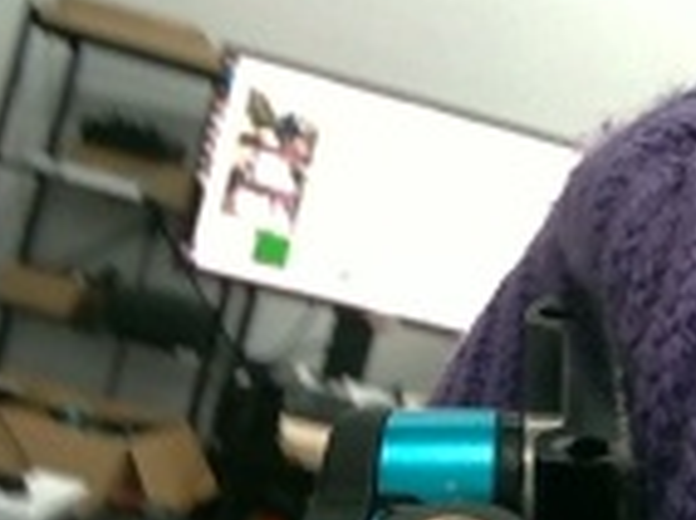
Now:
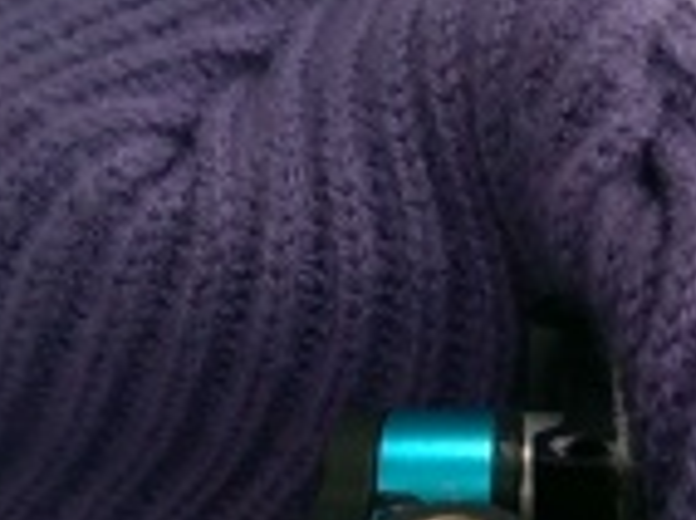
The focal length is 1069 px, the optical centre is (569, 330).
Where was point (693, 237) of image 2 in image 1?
moved
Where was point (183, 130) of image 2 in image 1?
out of view
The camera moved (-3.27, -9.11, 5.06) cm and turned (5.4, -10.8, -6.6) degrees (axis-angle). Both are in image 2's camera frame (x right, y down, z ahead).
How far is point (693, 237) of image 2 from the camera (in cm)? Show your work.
Match in image 1: it moved, so can't triangulate
Estimated depth ≈ 9.1 cm
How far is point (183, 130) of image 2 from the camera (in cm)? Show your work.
Match in image 1: out of view, so can't triangulate
Estimated depth ≈ 11.2 cm
